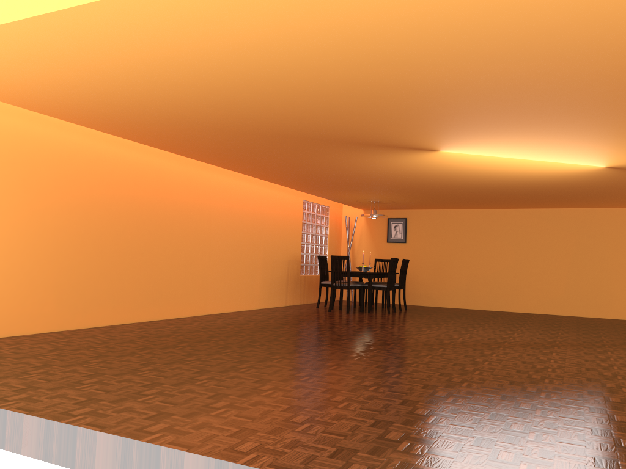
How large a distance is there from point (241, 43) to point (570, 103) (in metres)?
2.06

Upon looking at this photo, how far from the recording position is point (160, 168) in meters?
5.83

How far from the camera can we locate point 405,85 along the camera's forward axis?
3.11 meters

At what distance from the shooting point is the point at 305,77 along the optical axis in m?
3.04

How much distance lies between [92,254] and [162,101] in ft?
6.77

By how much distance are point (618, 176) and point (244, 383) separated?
4.78 m

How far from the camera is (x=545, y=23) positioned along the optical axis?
227 centimetres

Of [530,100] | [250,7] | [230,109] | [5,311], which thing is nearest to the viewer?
[250,7]

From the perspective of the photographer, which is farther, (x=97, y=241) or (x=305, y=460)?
(x=97, y=241)

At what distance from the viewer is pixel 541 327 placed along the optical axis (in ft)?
21.9

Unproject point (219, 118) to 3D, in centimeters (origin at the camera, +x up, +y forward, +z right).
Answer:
(86, 401, -69)

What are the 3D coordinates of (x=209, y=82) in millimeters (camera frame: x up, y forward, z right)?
(897, 3200, -612)

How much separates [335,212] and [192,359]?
6704 millimetres

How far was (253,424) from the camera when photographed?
88.0 inches

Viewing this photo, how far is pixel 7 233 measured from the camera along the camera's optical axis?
14.0 feet

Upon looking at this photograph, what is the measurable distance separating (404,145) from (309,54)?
211cm

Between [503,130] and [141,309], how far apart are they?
388 cm

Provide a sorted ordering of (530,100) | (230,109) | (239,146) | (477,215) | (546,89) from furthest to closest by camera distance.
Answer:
(477,215), (239,146), (230,109), (530,100), (546,89)

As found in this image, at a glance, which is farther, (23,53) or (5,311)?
(5,311)

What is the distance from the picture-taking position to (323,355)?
3999mm

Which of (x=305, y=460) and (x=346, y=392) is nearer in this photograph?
(x=305, y=460)

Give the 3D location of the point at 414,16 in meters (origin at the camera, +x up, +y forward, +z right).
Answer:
(0.91, 2.25, 0.42)

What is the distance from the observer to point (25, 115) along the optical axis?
4.40 m
